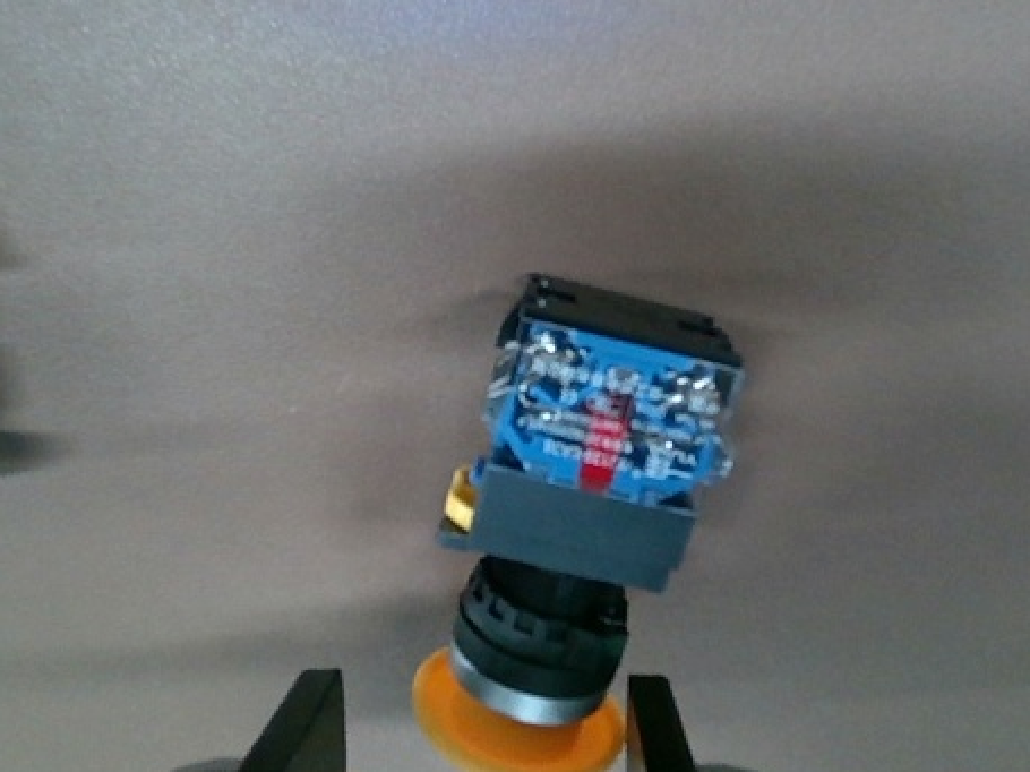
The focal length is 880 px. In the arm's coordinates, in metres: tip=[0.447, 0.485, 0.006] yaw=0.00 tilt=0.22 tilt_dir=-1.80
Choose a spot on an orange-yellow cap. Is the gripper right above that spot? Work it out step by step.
Orange-yellow cap: pixel (508, 755)
Going straight down, the gripper lands at: (489, 720)
Error right in the image ≈ 0.005 m
Error up in the image ≈ 0.006 m, ignoring height (the point only appears below the landing spot because of the viewpoint)
Image right, in the arm's axes = (cos(yaw), sin(yaw)) = (cos(0.00), sin(0.00)) = (1.000, 0.000)
Image up, in the arm's axes = (-sin(yaw), cos(yaw)) = (0.000, 1.000)
Move = error right · image right + error up · image up = 0.005 · (1.000, 0.000) + 0.006 · (0.000, 1.000) = (0.005, 0.006) m
Target = tip + move = (0.447, 0.485) + (0.005, 0.006) = (0.452, 0.491) m
Length of the move = √(0.005² + 0.006²) = 0.008 m
Lined up (within 0.02 m)? 0.008 < 0.02, so yes
